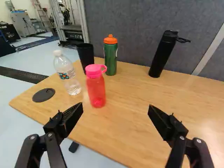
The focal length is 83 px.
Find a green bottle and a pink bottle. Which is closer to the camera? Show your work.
Green bottle: at (110, 61), depth ≈ 47.1 cm
Pink bottle: at (95, 87), depth ≈ 28.5 cm
Depths: 28.5 < 47.1
Closer to the camera: pink bottle
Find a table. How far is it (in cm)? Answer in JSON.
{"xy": [129, 139], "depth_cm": 27.1}
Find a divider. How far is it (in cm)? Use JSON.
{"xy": [133, 32], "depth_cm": 56.9}
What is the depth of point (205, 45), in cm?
48.1
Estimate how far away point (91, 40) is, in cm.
70.9
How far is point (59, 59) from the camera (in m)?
0.304
